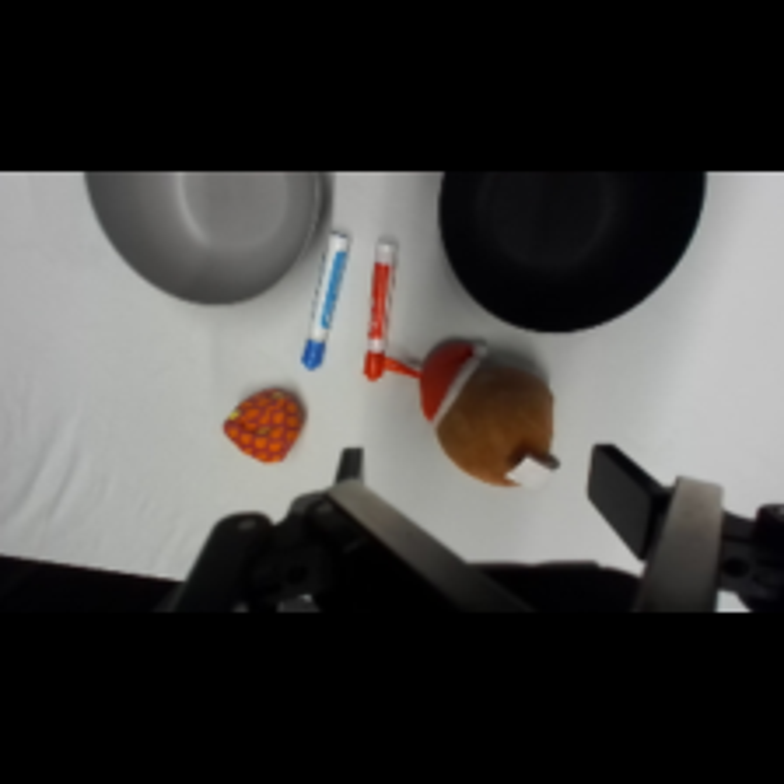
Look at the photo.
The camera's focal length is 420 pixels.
> From the camera's view, compared with the small red-orange ball, is the round matte black bowl at 572,246 right or left?
(A) right
(B) left
(A) right
> Would the small red-orange ball be too wide for fingers opened to 92 millimetres?
(A) Yes
(B) No
(B) No
> The round matte black bowl at 572,246 stays where it is. Does the small red-orange ball need to move up or down in the image to get there?
(A) up
(B) down
(A) up
